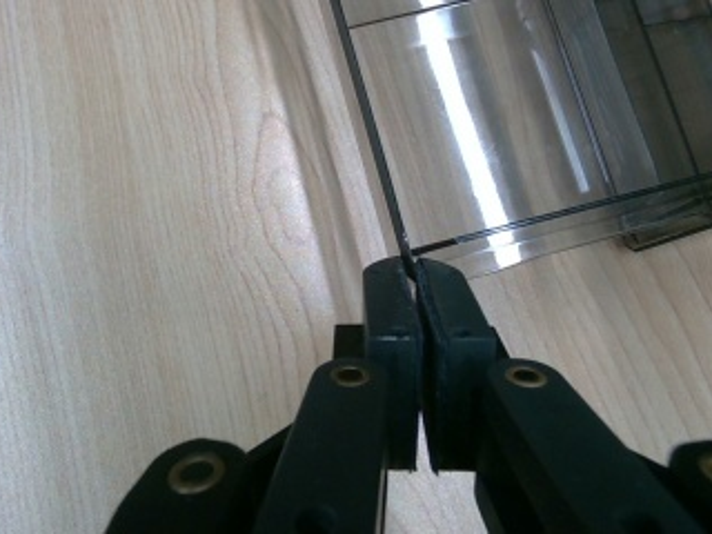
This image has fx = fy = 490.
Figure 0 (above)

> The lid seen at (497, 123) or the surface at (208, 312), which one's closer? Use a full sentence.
Of the surface at (208, 312) and the lid seen at (497, 123), the shallower in depth is the surface at (208, 312).
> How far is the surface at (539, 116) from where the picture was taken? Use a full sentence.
The estimated depth of the surface at (539, 116) from the camera is 17.1 centimetres.
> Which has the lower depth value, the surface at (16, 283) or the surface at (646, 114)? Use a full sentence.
In this photo, of the surface at (16, 283) and the surface at (646, 114), the one closer to the camera is the surface at (16, 283).
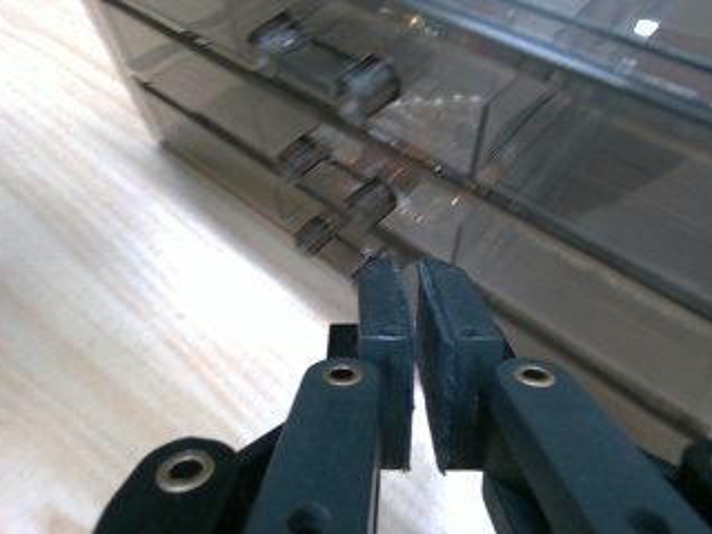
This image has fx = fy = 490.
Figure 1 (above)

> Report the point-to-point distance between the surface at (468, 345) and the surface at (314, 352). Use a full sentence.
The distance from the surface at (468, 345) to the surface at (314, 352) is 9.5 centimetres.
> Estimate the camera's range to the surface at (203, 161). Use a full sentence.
Relative to the camera, the surface at (203, 161) sits at a depth of 19.6 centimetres.
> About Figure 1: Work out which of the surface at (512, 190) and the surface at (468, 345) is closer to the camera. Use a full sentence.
Checking the surface at (512, 190) against the surface at (468, 345), the one with less depth is the surface at (468, 345).
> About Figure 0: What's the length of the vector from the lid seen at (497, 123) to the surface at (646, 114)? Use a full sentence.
Between the lid seen at (497, 123) and the surface at (646, 114), the distance is 5.9 centimetres.
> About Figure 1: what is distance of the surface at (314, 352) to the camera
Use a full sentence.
The image puts the surface at (314, 352) at a depth of 16.0 centimetres.
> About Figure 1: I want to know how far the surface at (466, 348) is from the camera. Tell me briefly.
The surface at (466, 348) is at a depth of 7.1 centimetres.
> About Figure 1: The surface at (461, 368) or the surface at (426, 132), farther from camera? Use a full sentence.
Between the surface at (426, 132) and the surface at (461, 368), the one that lies farther from the camera is the surface at (426, 132).
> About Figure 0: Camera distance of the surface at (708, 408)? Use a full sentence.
The distance from the camera to the surface at (708, 408) is 16.0 centimetres.
